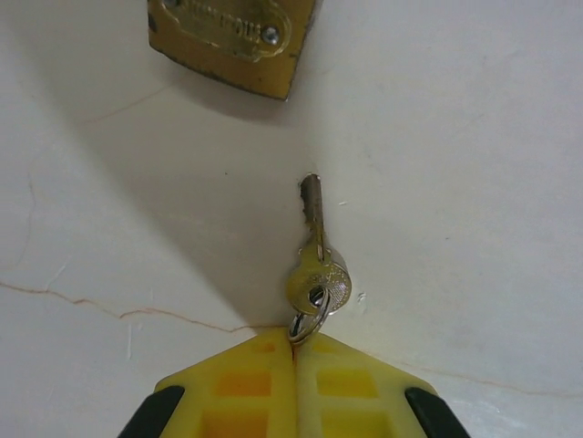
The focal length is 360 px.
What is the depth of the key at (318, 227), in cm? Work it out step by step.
Physical size ≈ 3.0 cm
Endpoints: (318, 178), (318, 304)
Apparent size = 304 - 178 = 126 px
Distance from the camera = focal length · physical size / apparent size = 360 · 3.0 / 126 = 8.6 cm
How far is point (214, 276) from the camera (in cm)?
9.1
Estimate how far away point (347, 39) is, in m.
0.07
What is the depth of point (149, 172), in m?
0.09
